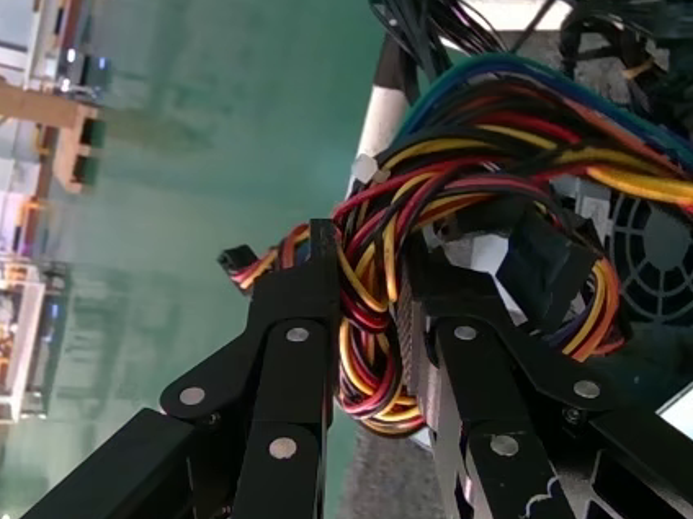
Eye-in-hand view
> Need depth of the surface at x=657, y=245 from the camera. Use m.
about 0.345m
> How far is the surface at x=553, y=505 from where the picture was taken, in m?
about 0.090m
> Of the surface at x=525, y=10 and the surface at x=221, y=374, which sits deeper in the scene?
the surface at x=525, y=10
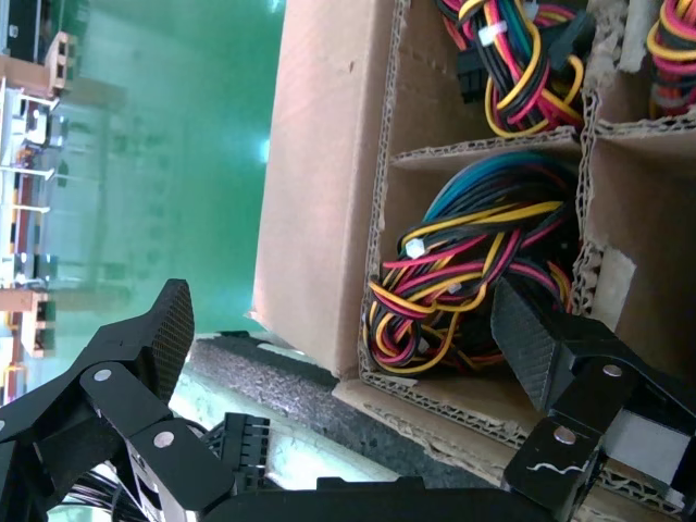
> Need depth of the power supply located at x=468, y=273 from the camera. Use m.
about 0.170m
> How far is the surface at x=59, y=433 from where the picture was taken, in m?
about 0.092m
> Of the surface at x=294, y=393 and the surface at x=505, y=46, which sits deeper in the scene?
the surface at x=294, y=393
